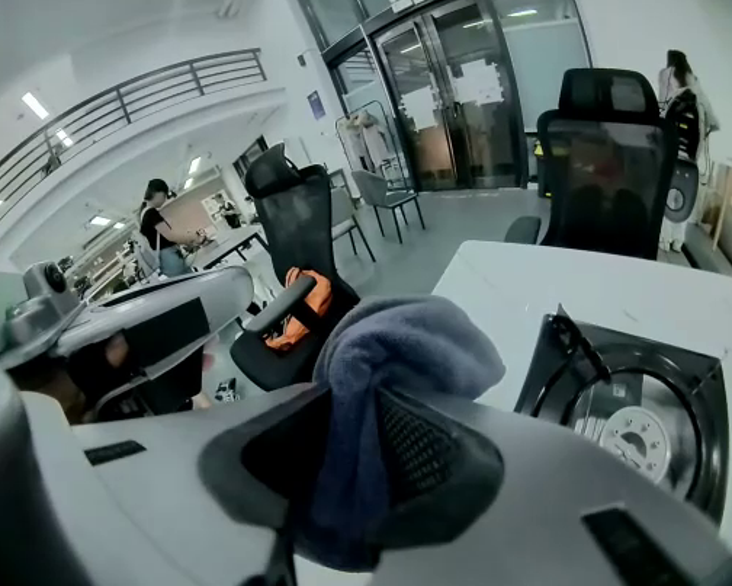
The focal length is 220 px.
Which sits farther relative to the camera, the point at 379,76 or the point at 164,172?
the point at 164,172

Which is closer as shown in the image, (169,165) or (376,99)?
(376,99)

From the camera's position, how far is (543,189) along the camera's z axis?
6.725 ft

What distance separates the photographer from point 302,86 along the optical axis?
2798mm

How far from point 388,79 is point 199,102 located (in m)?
3.012

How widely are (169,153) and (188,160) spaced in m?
0.565

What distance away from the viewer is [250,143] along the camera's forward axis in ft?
13.152

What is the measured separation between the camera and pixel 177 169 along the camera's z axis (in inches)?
129.47

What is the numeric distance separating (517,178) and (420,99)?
5.531 ft

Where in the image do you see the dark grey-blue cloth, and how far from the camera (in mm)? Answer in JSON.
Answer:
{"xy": [392, 349], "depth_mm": 102}

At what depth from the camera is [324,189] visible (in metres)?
0.717

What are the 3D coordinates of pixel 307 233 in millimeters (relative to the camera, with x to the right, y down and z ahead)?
(-237, -239, 848)

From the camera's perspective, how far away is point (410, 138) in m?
2.865

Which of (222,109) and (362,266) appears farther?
(222,109)

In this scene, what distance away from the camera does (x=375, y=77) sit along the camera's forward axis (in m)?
2.446

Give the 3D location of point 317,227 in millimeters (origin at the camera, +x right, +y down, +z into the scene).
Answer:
(-186, -249, 807)

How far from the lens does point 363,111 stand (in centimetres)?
263.6

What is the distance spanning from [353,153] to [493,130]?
203.9cm
